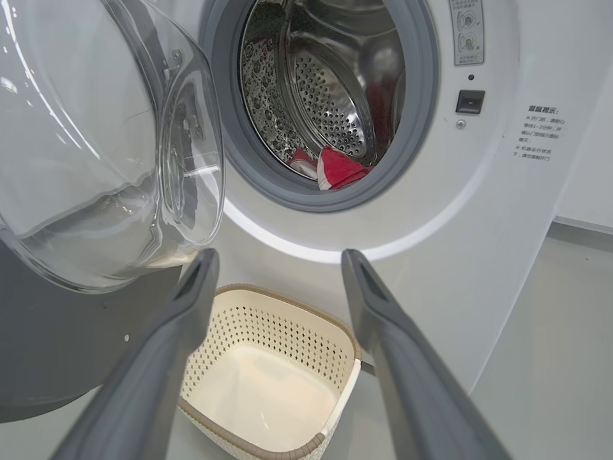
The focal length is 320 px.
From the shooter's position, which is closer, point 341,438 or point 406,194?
point 406,194

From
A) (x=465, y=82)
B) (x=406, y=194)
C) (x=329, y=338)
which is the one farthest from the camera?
(x=329, y=338)

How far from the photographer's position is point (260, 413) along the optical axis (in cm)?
49.0

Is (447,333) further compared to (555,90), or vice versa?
(447,333)

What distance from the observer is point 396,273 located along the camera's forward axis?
414 mm

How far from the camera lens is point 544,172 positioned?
28.9cm

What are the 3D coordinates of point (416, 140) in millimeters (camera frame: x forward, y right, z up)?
(335, 110, 91)

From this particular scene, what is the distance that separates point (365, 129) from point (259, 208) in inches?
13.62

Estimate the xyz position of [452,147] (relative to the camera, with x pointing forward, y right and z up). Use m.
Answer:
(0.327, 0.142, 0.080)

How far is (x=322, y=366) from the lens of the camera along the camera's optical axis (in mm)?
527

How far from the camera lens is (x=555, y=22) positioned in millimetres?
236

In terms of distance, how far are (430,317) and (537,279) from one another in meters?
0.488

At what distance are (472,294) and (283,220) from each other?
0.262m

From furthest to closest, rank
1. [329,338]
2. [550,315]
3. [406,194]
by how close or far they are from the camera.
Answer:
1. [550,315]
2. [329,338]
3. [406,194]

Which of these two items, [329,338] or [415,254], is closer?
[415,254]

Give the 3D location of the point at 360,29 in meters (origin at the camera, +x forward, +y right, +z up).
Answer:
(0.609, 0.101, 0.381)

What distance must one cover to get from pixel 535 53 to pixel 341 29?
46.9cm

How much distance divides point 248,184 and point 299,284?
0.180 m

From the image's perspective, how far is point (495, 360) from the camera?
0.585 metres

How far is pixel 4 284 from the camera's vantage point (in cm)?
15.1

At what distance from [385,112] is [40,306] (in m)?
0.654

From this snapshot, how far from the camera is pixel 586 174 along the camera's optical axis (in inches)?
29.83

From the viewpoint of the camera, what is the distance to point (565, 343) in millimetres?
619
